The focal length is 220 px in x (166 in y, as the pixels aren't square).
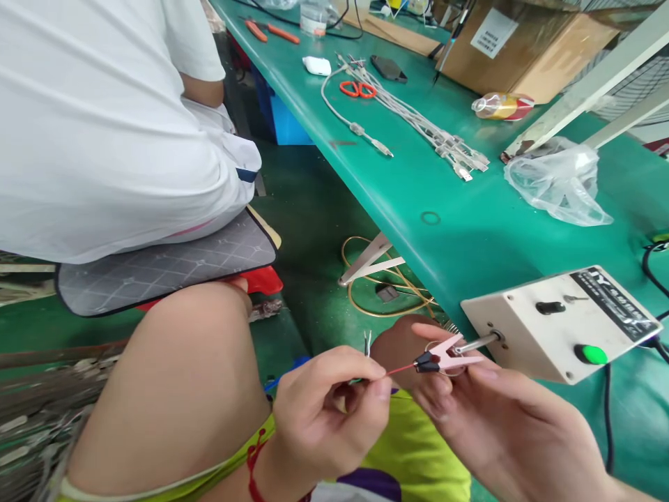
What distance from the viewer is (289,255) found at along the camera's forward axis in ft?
3.694

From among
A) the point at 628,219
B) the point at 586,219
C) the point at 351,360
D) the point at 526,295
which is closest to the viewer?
the point at 351,360

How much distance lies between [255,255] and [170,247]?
0.168 metres

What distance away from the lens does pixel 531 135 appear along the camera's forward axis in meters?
0.368

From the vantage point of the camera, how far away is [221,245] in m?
0.510

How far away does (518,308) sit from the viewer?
16.5 cm

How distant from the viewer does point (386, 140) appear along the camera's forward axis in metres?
0.384

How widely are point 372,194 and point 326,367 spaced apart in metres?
0.270

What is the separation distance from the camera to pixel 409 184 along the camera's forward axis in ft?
1.068

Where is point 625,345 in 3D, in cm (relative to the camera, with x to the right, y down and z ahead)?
(25.7, 11.1, 16.0)

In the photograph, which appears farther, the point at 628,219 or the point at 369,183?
the point at 628,219

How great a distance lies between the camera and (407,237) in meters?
0.272

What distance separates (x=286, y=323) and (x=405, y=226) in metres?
0.848

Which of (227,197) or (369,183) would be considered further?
(227,197)

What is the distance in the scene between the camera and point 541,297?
0.174 m

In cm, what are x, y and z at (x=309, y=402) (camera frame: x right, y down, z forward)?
(-1.4, 12.5, 13.9)

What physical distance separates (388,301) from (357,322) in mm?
184

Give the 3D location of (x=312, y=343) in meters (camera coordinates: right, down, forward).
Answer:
(-0.081, 0.500, 0.913)

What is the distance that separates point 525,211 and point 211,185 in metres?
0.534

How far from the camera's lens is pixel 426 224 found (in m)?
0.287

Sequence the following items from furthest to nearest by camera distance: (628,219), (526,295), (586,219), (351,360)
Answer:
(628,219)
(586,219)
(526,295)
(351,360)

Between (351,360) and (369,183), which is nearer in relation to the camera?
(351,360)

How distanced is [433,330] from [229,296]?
0.300 meters
